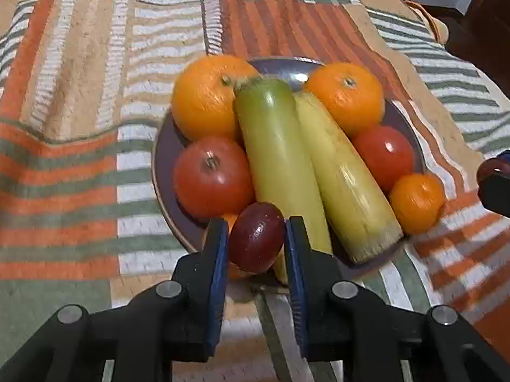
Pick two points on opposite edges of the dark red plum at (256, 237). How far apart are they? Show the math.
Physical size ≈ 2.6 cm
Edge pixels: (241, 269), (272, 205)
Size in pixels = √((272 - 241)² + (269 - 205)²) = 71 px
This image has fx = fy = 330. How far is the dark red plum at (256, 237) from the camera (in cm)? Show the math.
Distance = focal length · physical size / size in pixels = 330 · 2.6 / 71 = 12.1 cm
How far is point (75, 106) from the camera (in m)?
0.250
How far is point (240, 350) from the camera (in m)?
0.148
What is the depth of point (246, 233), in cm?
11.3
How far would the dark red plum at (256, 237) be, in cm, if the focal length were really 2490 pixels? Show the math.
Distance = focal length · physical size / size in pixels = 2490 · 2.6 / 71 = 91.2 cm
